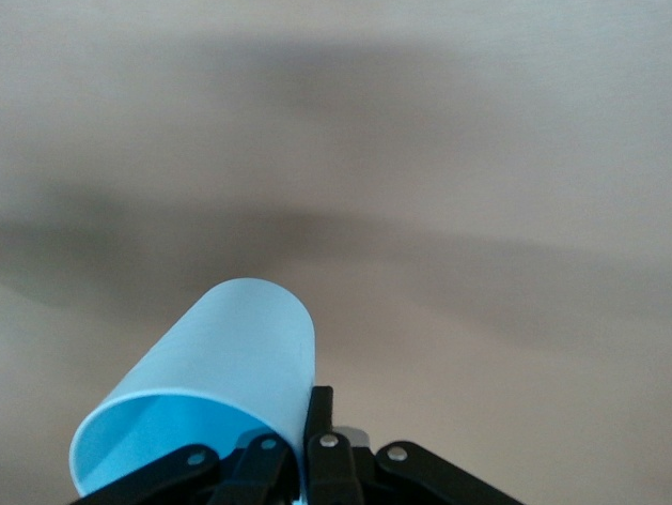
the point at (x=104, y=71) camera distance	28 centimetres
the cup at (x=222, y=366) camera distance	12 centimetres
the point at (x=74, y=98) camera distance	30 centimetres
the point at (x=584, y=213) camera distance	25 centimetres
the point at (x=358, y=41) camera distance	23 centimetres
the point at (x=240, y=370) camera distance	12 centimetres
